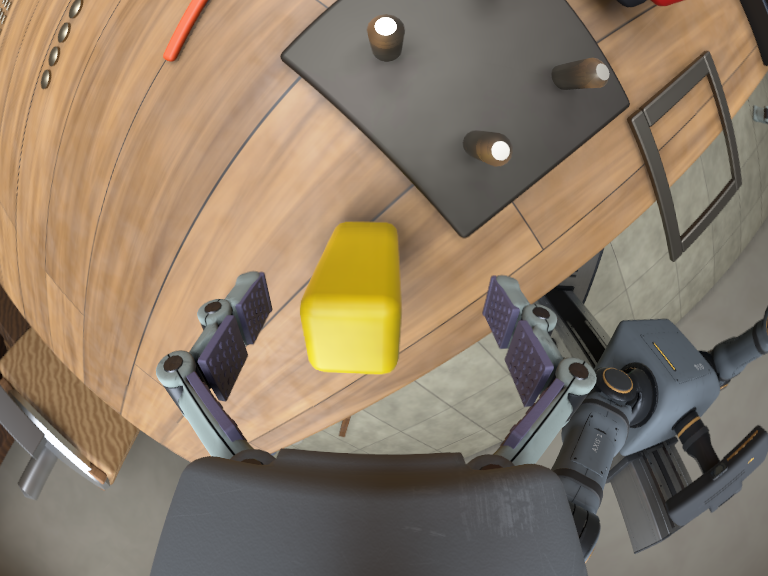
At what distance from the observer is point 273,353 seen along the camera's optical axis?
33.8 cm

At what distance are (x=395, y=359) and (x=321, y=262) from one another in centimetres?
7.4

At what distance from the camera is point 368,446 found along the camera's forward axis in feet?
6.585

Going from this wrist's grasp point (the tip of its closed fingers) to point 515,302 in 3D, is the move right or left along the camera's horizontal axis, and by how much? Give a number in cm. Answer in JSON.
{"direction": "right", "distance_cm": 5.7}

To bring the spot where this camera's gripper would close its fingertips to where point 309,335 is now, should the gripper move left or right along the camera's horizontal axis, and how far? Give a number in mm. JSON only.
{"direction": "left", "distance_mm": 36}

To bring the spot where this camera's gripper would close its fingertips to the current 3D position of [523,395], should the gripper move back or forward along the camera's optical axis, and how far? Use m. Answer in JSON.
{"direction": "back", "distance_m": 0.044}

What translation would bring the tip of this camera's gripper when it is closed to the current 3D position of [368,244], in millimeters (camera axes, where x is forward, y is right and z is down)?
(61, -7, -32)

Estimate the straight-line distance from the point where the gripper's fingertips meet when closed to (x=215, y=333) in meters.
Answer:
0.075

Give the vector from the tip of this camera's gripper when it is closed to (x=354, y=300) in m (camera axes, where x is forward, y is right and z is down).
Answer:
(0.005, -0.011, 0.004)

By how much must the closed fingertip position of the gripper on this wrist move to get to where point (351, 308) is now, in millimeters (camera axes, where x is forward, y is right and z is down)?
(3, -13, 8)

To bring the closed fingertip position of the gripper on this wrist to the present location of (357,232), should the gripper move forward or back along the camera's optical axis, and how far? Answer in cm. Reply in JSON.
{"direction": "forward", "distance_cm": 8.1}

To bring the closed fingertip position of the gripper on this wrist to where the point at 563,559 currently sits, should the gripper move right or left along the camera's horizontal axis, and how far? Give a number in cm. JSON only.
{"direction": "right", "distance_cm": 3.2}

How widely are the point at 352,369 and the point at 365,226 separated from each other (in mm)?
118

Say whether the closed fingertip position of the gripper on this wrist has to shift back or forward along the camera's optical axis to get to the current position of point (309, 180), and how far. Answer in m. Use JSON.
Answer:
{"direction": "forward", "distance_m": 0.093}

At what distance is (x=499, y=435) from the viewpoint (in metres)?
1.939

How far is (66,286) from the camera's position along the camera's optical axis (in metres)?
0.298

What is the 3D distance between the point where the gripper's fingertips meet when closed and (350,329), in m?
0.024

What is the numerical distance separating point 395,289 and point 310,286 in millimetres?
45

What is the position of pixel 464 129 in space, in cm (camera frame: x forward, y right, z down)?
(19.8, 6.1, -12.0)

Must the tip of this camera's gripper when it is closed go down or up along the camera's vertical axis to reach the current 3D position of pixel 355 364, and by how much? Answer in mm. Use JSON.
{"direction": "down", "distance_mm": 40}
